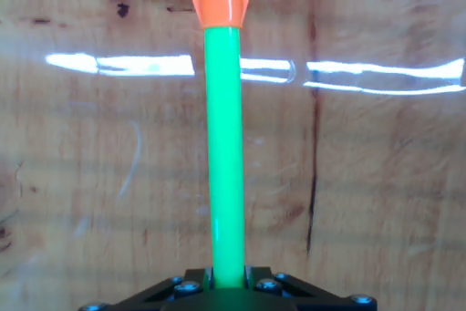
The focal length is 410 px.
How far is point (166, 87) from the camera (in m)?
0.296
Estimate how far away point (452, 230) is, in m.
0.333
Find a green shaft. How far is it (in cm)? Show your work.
Position in the image: (221, 36)
Edges: (209, 158), (242, 157)
Span in pixels = √((242 − 209)² + (158 − 157)²) = 33 px
Physical span ≈ 1.1 cm
Depth = focal length × physical span ÷ span in pixels = 410 × 1.1 ÷ 33 = 13.7 cm
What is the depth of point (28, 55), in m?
0.284
